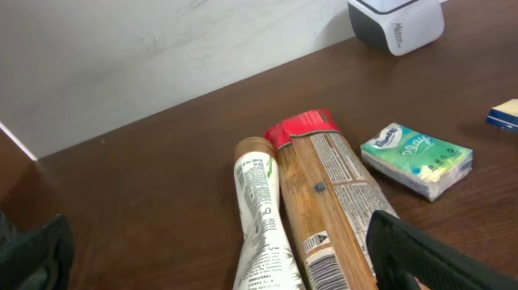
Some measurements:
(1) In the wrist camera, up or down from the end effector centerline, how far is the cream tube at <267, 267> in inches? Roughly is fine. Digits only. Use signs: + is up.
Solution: -5
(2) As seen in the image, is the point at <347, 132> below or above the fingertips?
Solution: above
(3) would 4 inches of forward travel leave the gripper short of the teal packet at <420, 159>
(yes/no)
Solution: yes
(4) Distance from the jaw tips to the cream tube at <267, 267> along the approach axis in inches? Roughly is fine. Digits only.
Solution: 3
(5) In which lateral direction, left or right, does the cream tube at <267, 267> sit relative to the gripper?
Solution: right
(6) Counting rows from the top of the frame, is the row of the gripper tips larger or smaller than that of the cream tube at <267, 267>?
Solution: smaller
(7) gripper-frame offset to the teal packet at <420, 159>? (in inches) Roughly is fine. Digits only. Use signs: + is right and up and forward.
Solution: 7, -3, 6
